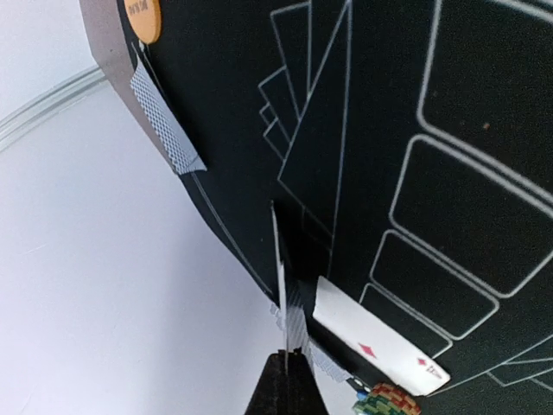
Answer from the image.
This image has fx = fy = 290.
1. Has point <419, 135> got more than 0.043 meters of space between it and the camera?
yes
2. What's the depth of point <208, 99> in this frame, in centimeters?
13.0 centimeters
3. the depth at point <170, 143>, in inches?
7.8 inches
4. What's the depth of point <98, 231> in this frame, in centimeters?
29.0 centimeters
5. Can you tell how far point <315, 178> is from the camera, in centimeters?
10.5 centimeters
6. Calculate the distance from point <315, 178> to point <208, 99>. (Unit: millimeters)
69 millimeters
